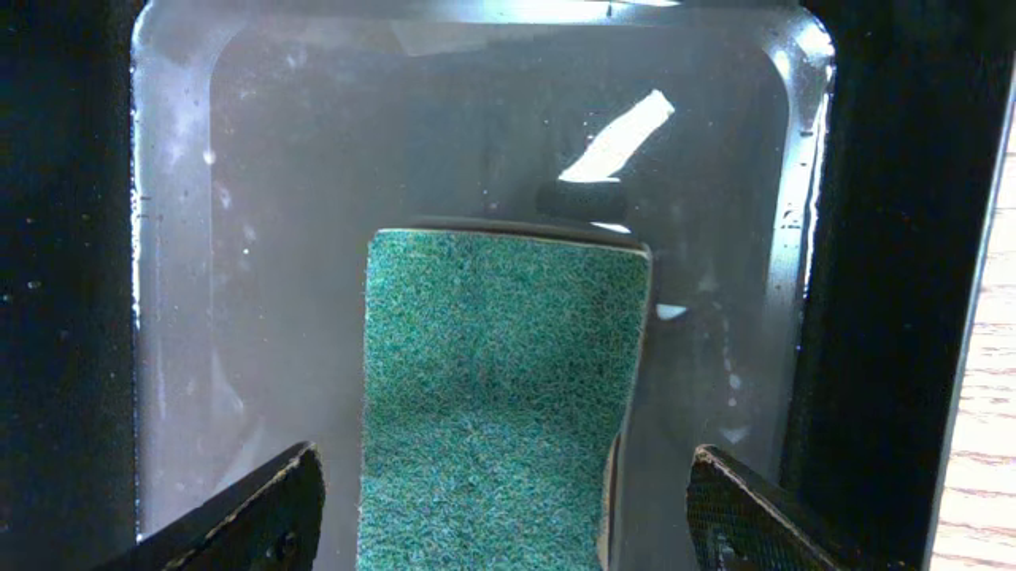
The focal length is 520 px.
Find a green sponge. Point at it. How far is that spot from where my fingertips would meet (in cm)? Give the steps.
Where the fingertips would meet: at (502, 472), depth ≈ 9.5 cm
Green sponge: at (500, 365), depth ≈ 10.2 cm
Ahead = object depth − fingertip depth = 10.2 − 9.5 = 0.7 cm
Right of the fingertips ≈ 0.0 cm
Down from the fingertips ≈ -1.9 cm
Total distance = √(ahead² + right² + down²) = √(0.7² + 0.0² + (-1.9)²) = 2.0 cm
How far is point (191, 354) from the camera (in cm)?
14.2
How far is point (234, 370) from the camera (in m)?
0.141
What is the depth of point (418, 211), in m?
0.130
